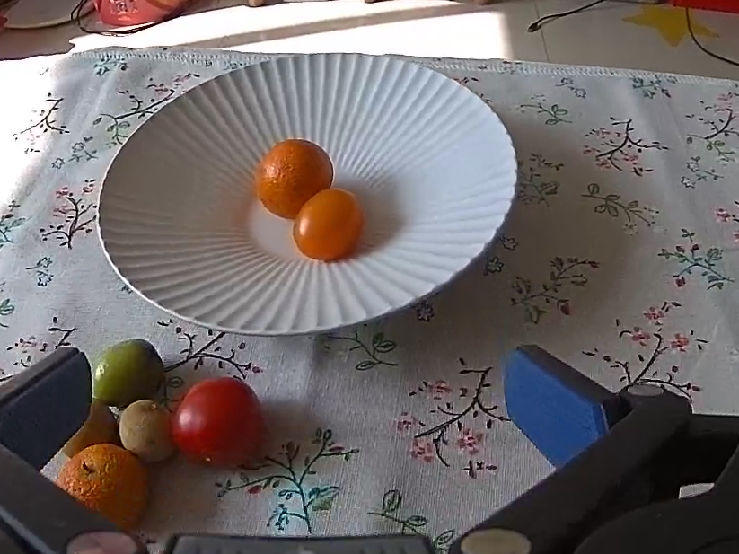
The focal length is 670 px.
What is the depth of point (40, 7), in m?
1.479
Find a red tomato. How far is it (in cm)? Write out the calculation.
Position in the image: (220, 417)
Edges: (172, 422), (263, 422)
Apparent size = 263 - 172 = 91 px
Real size: about 3.6 cm
Depth = focal length * real size / apparent size = 670 * 3.6 / 91 = 26.5 cm
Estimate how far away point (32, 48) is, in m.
1.347
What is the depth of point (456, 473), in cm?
24.1
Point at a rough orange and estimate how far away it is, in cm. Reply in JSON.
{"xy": [105, 477], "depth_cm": 23.2}
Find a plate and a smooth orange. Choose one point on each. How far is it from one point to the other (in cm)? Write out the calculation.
Plate: pixel (425, 153), depth: about 35.4 cm
Smooth orange: pixel (294, 169), depth: about 33.2 cm
Gap in the image plane: about 7.0 cm
Depth gap = 35.4 - 33.2 = 2.2 cm
Straight-line distance = sqrt(gap in the image plane^2 + depth gap^2) = sqrt(7.0^2 + 2.2^2) = 7.3 cm
